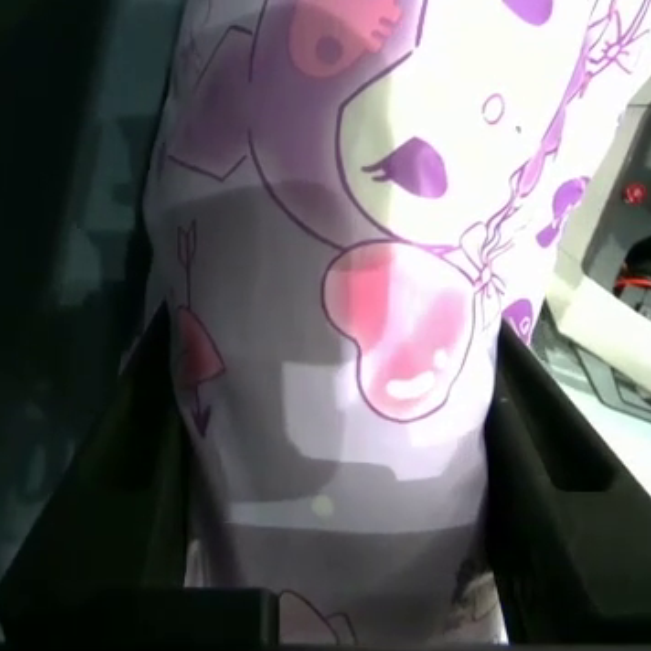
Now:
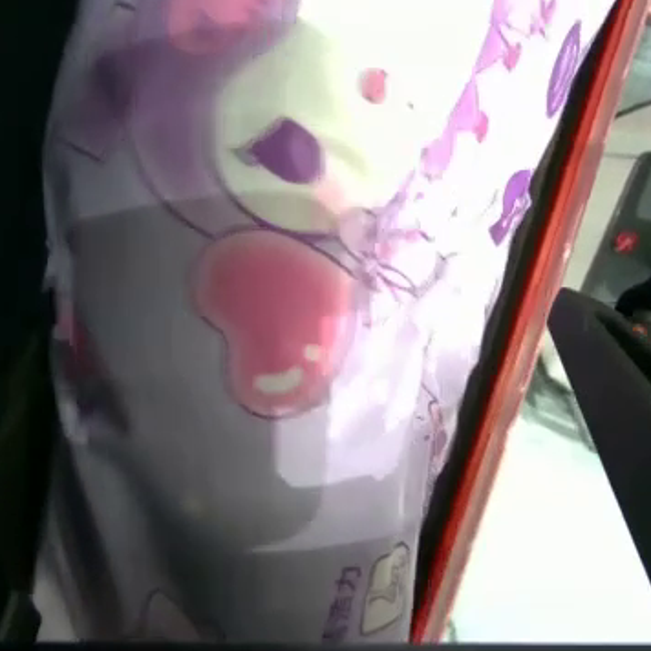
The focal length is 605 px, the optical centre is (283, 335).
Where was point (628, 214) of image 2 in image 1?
[637, 165]
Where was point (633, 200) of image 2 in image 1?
[643, 150]
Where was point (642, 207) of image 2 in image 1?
out of view
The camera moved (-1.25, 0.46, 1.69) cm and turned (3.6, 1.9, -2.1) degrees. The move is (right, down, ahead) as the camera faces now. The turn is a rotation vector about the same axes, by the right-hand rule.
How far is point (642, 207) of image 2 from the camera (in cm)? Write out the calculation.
Match in image 1: out of view, so can't triangulate
Depth by eye ≈ 83.1 cm
